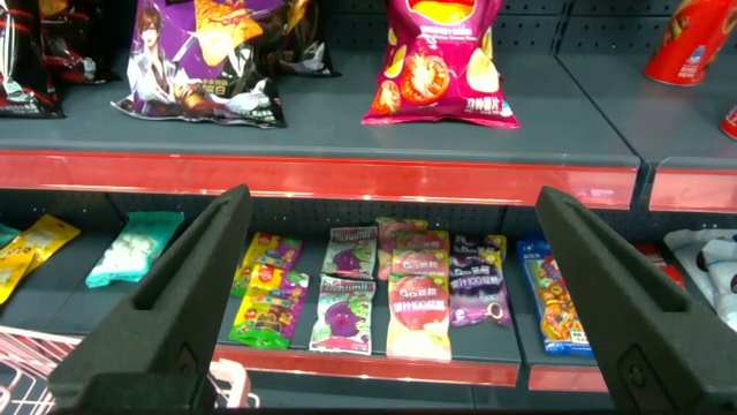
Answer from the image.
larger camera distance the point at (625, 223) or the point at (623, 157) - The point at (625, 223)
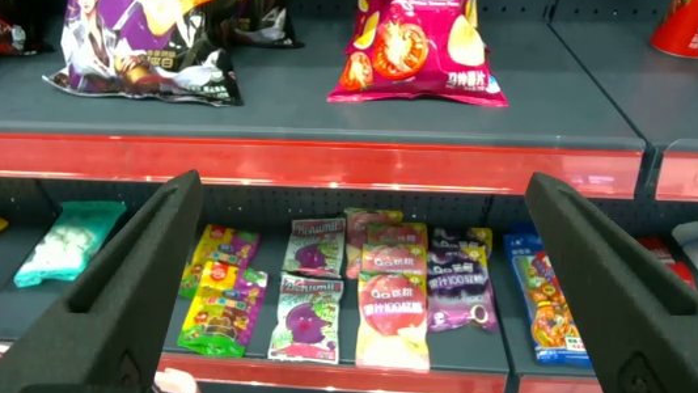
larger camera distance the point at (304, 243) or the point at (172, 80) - The point at (304, 243)
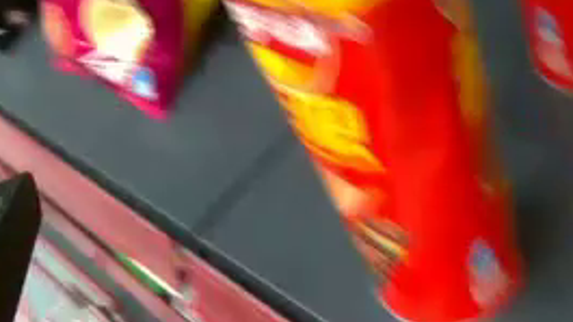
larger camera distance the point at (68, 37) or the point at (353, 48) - The point at (68, 37)
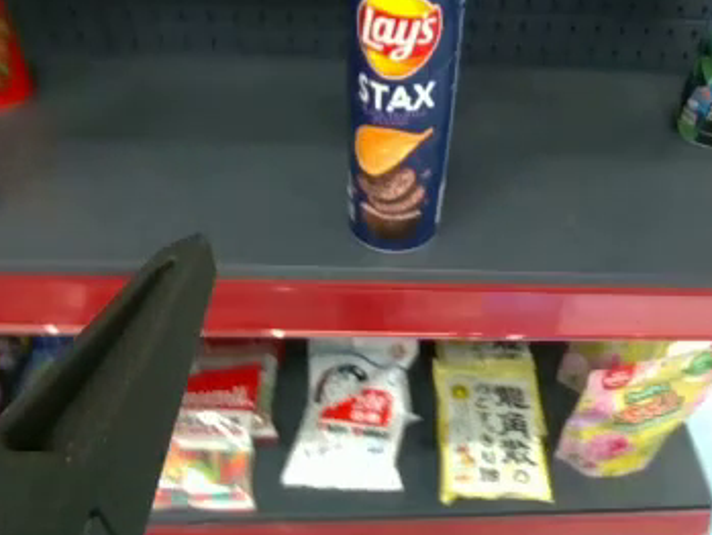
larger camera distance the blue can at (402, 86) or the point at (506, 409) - The point at (506, 409)
